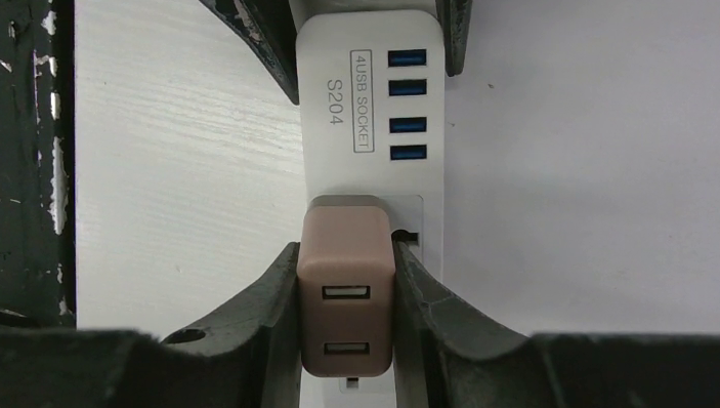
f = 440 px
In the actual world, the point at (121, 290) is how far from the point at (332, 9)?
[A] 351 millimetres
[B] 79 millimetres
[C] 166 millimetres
C
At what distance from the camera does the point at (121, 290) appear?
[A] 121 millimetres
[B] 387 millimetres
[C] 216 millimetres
C
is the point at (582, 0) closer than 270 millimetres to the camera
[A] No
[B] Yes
B
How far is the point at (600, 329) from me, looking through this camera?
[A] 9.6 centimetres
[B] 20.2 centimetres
B
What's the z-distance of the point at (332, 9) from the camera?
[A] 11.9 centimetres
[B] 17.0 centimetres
B
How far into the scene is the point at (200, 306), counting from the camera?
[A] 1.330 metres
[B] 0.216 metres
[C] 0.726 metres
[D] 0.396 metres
B
